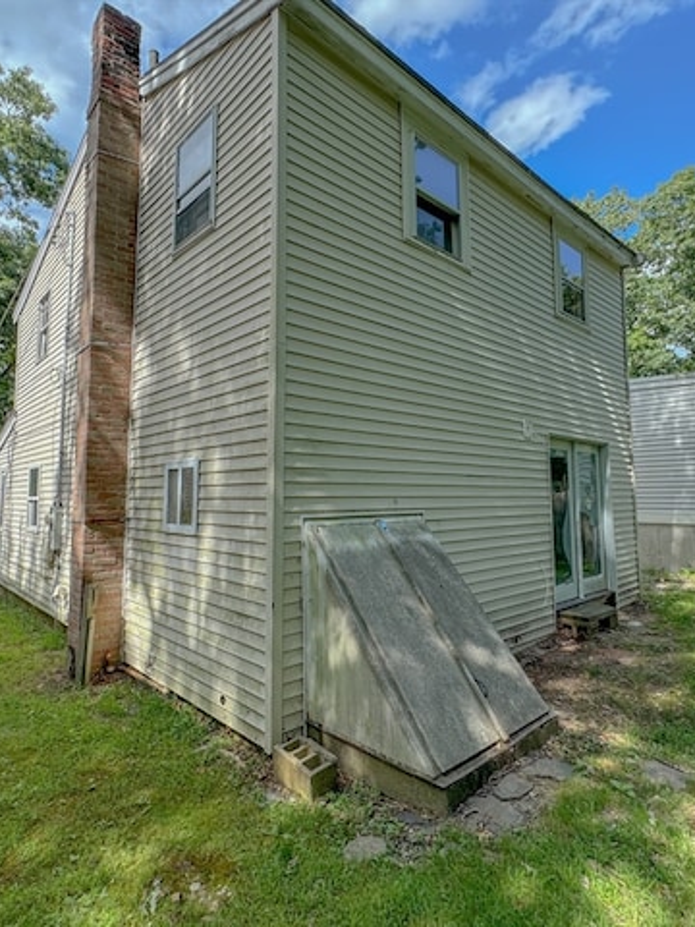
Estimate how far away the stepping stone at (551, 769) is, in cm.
358.6
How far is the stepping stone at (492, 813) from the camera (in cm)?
311.3
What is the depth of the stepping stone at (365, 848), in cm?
286.1
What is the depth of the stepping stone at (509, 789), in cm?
334.6
